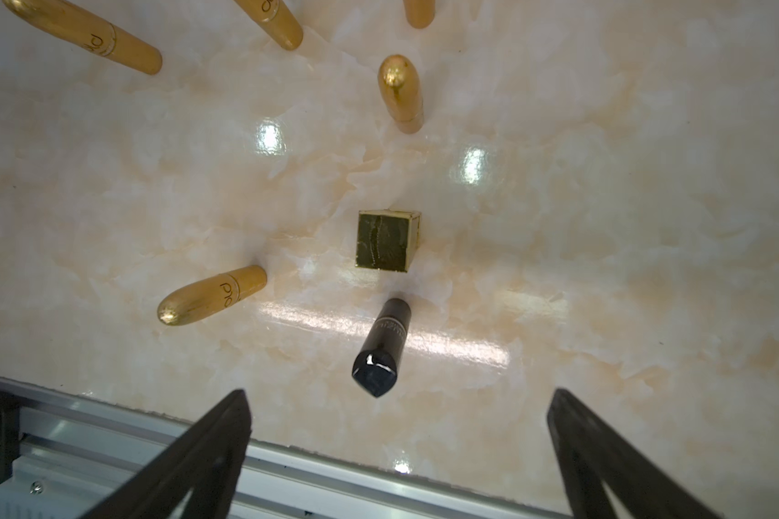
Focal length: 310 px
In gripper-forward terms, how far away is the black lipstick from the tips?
approximately 46 millimetres
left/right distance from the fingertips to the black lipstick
left 8 millimetres
